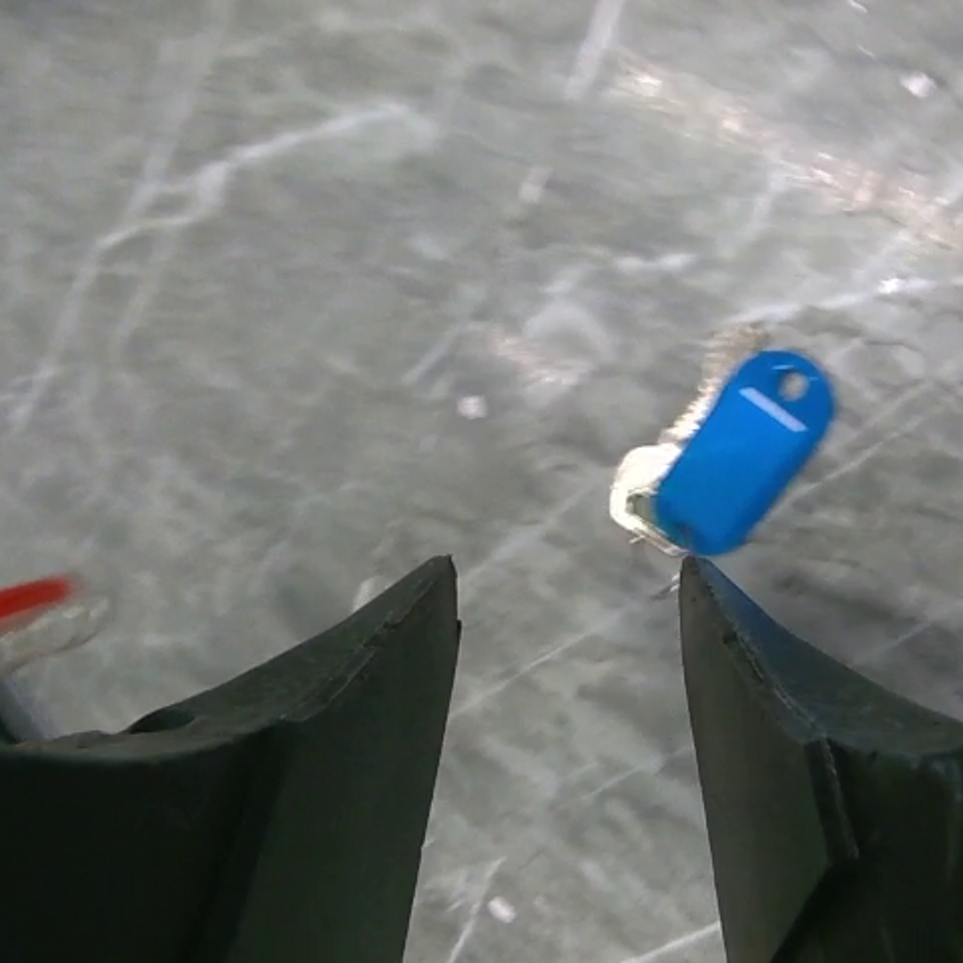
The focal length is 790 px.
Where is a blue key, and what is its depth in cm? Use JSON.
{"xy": [759, 436], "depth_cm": 16.2}
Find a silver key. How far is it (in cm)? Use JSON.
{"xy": [638, 476], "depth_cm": 18.2}
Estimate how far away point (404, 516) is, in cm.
22.2
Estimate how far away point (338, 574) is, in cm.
23.9
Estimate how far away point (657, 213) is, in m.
0.171
